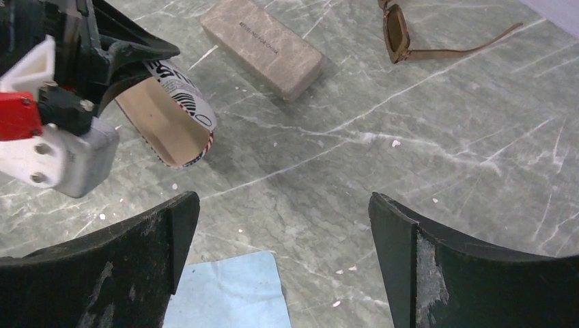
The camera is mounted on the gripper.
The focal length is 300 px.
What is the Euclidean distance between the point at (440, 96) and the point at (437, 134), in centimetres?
I'd say 4.9 cm.

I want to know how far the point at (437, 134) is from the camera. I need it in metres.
Around 0.343 m.

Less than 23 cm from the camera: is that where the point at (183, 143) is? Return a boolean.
false

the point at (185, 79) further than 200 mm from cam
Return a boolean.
true

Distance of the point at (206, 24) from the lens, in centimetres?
Around 37.2 cm.

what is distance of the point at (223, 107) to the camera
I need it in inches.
Estimated at 14.9 in.

